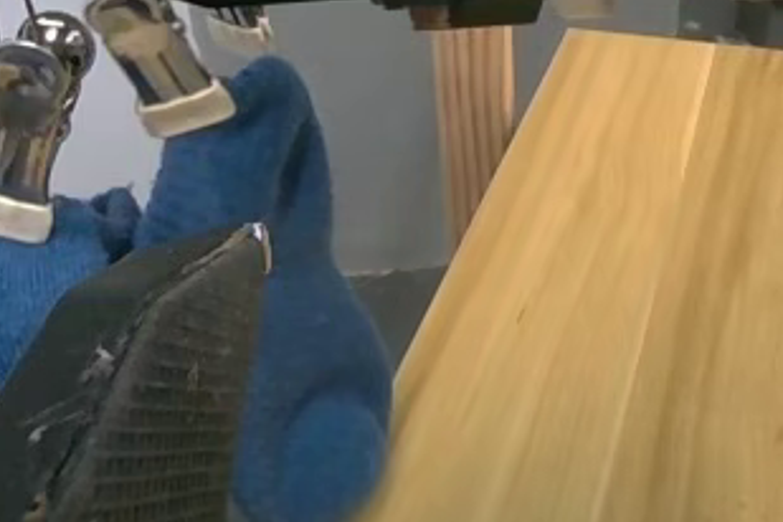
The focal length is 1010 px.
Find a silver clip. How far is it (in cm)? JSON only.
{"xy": [181, 97], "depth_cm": 23.1}
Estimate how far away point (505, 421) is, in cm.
39.4
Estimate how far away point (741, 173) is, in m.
0.519
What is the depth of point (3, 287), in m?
0.202
